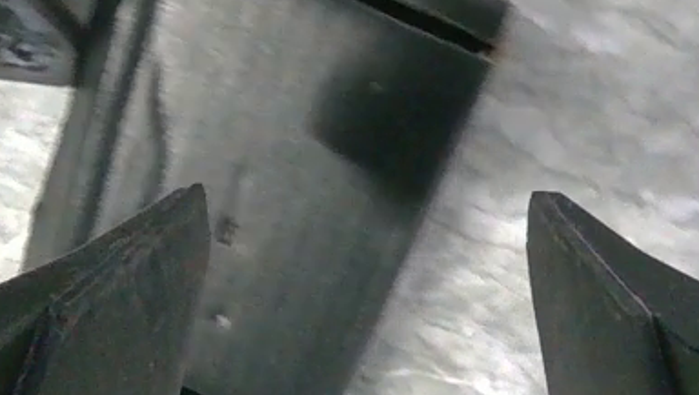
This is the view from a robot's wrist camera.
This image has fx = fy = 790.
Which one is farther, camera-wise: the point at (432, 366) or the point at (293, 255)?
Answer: the point at (432, 366)
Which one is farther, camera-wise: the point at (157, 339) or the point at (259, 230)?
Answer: the point at (259, 230)
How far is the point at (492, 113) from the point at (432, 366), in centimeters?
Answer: approx. 7.6 cm
